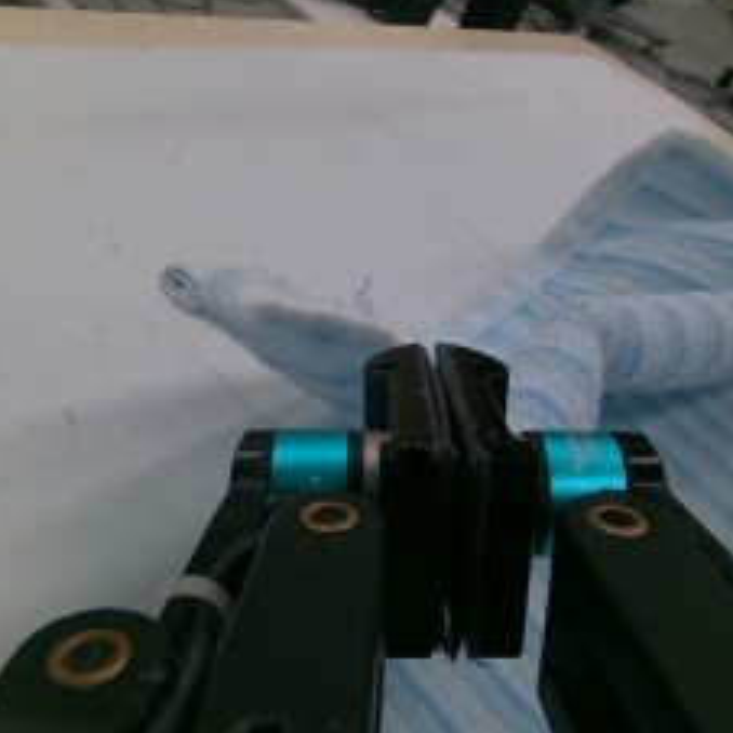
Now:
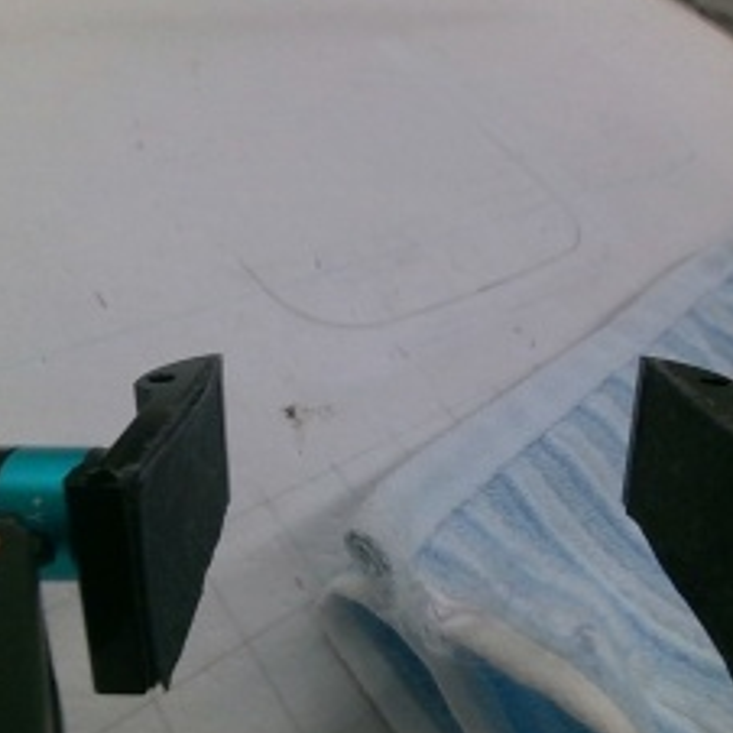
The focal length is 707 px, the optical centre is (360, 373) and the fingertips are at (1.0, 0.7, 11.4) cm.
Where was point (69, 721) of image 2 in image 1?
out of view
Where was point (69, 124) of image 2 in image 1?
[43, 227]
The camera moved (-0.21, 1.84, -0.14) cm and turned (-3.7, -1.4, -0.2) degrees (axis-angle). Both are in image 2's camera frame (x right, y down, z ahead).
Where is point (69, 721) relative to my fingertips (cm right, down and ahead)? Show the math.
Match in image 1: out of view, so can't triangulate
Depth ≈ 12.0 cm
Right of the camera = (x − centre x) × depth ÷ focal length = (69 − 360) × 12.0 ÷ 707 = -4.9 cm
Down from the camera = (y − centre y) × depth ÷ focal length = (721 − 373) × 12.0 ÷ 707 = 5.9 cm
Offset = (right, down, depth) − fingertips = (-4.9, 5.9, 12.0) − (1.0, 0.7, 11.4) = (-5.9, 5.2, 0.6) cm
If I closed now, would that point be between the fingertips? no
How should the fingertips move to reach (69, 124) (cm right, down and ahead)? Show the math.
Match in image 1: (43, 227)
Lens distortion: small
With the camera's turn undone = (43, 227) rotated by (3.7, 1.4, 0.2) degrees = (59, 179)
Disparity in y = 179 − 124 = 55 px
Pixels from centre = 179 − 373 = -194 px
Depth = (focal length × move down − pixels from centre × move ahead) ÷ disparity = (707 × 1.84 − (-194) × (-0.14)) ÷ 55 = (1300.88 − 27.16) ÷ 55 = 1273.72 ÷ 55 = 23.2 cm
Right of the camera = (x − centre x) × depth ÷ focal length = (69 − 360) × 23.2 ÷ 707 = -9.5 cm
Down from the camera = (y − centre y) × depth ÷ focal length = (124 − 373) × 23.2 ÷ 707 = -8.2 cm
Offset = (right, down, depth) − fingertips = (-9.5, -8.2, 23.2) − (1.0, 0.7, 11.4) = (-10.5, -8.9, 11.8) cm
If I closed now, would that point be between the fingertips? no
